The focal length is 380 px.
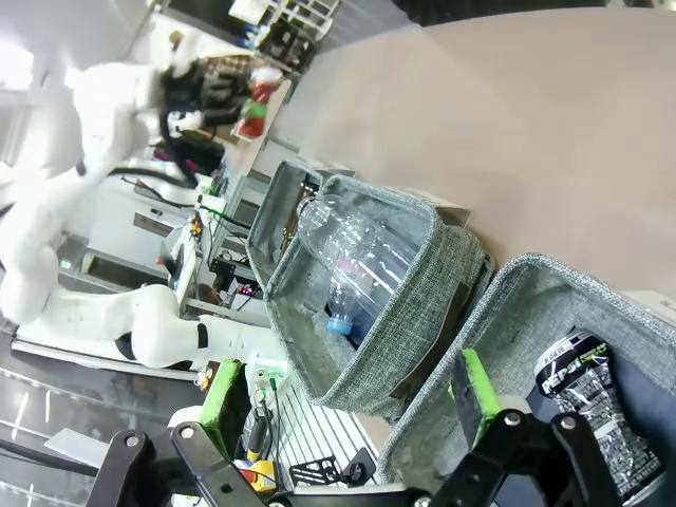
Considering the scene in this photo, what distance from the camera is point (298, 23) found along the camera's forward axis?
412.3 cm

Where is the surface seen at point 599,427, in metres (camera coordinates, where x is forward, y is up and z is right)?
(0.192, -0.107, 0.169)

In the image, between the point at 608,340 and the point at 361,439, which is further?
the point at 361,439

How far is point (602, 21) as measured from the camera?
29.7 cm

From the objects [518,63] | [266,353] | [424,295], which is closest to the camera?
[424,295]

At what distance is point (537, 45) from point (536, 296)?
1.069 feet

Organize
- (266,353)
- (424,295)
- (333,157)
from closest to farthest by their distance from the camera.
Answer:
(424,295)
(333,157)
(266,353)

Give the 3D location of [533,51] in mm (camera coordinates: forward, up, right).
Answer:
(385, 263, 244)

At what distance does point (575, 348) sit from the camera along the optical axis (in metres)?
0.222

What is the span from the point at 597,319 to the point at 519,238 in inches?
5.02

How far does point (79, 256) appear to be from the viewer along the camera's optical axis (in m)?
4.210

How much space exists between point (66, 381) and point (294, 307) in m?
3.240

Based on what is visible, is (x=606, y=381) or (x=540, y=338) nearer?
(x=606, y=381)

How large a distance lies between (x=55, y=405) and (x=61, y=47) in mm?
3216

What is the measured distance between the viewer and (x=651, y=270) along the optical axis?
22.7 centimetres

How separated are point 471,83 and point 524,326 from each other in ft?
1.163

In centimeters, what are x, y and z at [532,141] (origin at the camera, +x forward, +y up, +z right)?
(36.4, 13.1, 21.0)

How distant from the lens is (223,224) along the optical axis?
2157 millimetres

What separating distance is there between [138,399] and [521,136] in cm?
376.7

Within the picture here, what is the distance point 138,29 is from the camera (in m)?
3.644

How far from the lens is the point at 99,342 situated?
0.729m

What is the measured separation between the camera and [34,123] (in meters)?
2.606

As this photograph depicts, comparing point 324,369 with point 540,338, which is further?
point 324,369
